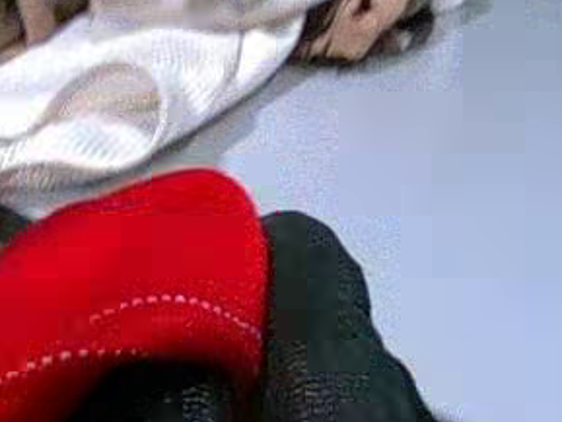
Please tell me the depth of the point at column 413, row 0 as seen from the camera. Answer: Approximately 39.0 centimetres.
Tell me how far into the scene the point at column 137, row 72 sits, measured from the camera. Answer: Approximately 26.8 centimetres.
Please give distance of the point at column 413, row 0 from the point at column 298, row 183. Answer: Approximately 17.1 centimetres.
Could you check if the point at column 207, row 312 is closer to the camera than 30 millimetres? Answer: No.
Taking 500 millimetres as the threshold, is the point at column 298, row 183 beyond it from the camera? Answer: No.
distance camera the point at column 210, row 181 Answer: Approximately 9.5 centimetres.
